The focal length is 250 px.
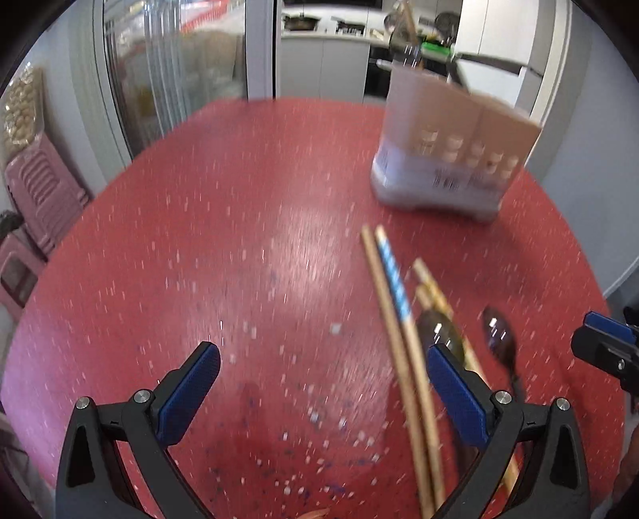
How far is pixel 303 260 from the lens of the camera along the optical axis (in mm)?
199

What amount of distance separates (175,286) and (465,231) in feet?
0.95

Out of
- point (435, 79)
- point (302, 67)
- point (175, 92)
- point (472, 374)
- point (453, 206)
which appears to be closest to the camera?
point (472, 374)

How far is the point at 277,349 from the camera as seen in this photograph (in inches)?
6.10

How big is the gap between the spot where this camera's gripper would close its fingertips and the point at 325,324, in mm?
37

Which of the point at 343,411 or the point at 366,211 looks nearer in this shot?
the point at 343,411

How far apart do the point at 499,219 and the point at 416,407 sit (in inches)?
10.41

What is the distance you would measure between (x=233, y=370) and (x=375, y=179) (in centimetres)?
22.5

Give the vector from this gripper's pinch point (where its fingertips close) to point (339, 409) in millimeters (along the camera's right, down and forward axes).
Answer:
(10, 48, 4)

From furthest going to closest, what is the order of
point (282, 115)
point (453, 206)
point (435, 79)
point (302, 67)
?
point (302, 67)
point (282, 115)
point (453, 206)
point (435, 79)

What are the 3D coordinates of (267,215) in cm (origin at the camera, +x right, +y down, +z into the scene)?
(-5.3, -5.6, 22.9)

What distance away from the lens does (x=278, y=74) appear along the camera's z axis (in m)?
0.47

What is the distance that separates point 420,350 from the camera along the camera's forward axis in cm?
15.3

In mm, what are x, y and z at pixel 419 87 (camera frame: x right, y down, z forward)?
(75, -145, 141)

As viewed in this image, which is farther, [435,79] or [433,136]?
[433,136]

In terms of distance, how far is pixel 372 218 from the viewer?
234mm

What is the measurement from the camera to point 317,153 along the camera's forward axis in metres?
0.31

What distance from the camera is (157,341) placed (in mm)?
149

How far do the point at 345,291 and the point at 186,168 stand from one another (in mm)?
283

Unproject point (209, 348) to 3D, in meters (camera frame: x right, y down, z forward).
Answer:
(-0.053, 0.035, 0.103)

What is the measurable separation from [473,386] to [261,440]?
0.12m

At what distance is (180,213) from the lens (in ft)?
0.75

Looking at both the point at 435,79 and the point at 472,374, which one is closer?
the point at 472,374

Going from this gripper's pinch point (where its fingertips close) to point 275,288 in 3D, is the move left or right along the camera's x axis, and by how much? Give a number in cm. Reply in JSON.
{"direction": "left", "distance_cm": 3.5}

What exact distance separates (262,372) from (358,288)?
3.64 inches

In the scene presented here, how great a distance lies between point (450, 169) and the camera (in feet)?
0.65

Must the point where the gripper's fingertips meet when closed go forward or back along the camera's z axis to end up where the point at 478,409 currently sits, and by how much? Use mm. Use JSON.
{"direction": "back", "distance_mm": 70}
